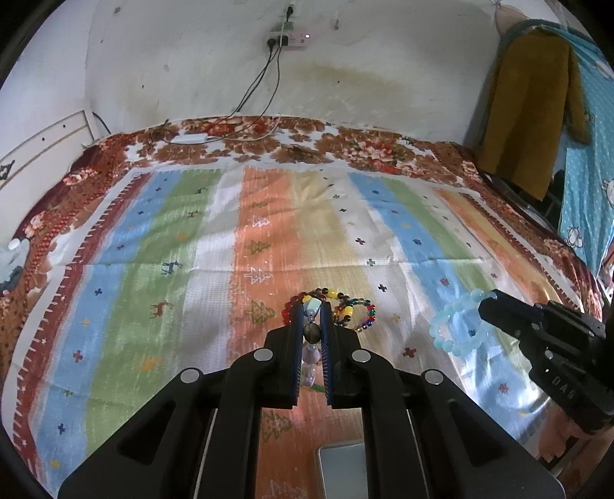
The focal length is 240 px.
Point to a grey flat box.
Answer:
(341, 471)

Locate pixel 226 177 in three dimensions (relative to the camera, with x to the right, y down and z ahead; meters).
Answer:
(-0.224, -0.199, 0.571)

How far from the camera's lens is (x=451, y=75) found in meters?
0.805

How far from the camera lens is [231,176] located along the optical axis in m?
0.579

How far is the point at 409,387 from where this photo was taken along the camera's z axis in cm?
6.3

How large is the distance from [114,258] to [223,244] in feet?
0.708

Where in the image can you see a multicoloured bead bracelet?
(365, 316)

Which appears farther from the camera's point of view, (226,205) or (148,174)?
(148,174)

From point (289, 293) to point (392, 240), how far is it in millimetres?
249

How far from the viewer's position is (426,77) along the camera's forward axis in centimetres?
82.7

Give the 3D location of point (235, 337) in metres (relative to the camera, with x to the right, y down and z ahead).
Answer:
(-0.092, 0.103, 0.266)

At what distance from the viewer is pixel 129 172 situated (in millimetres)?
553

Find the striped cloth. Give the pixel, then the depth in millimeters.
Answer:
(153, 250), 350 millimeters

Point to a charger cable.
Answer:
(225, 139)

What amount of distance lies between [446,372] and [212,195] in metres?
0.566

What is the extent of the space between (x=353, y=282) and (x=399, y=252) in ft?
0.443

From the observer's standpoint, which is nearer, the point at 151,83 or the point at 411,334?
the point at 411,334

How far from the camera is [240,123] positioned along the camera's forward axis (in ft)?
2.772

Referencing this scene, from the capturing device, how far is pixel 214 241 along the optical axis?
0.392m

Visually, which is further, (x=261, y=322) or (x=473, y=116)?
(x=473, y=116)

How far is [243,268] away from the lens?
36.1 cm
